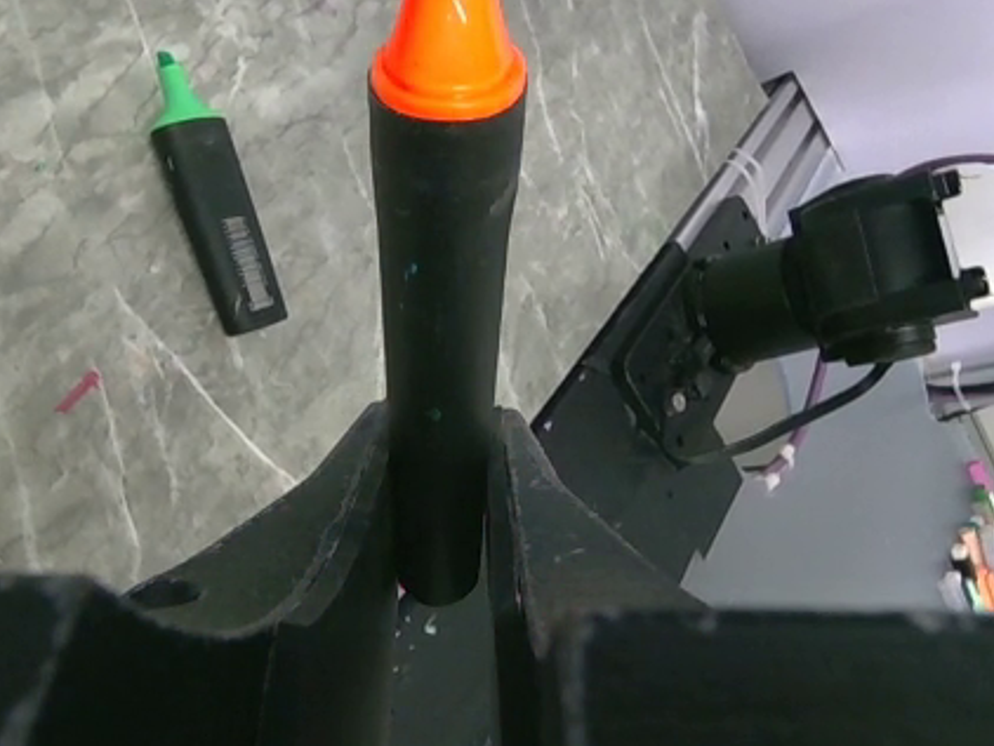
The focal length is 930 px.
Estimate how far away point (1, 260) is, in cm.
26.7
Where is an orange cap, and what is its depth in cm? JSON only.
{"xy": [451, 64], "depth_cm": 8.5}
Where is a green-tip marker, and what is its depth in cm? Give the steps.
Position in the image: (189, 135)
Endpoints: (159, 52), (261, 326)
Apparent size = sqrt((261 - 159)**2 + (326 - 52)**2) = 292 px
Actual size ~ 9.9 cm
Depth = focal length * actual size / apparent size = 930 * 9.9 / 292 = 31.5 cm
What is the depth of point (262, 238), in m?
0.323
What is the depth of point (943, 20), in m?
0.655
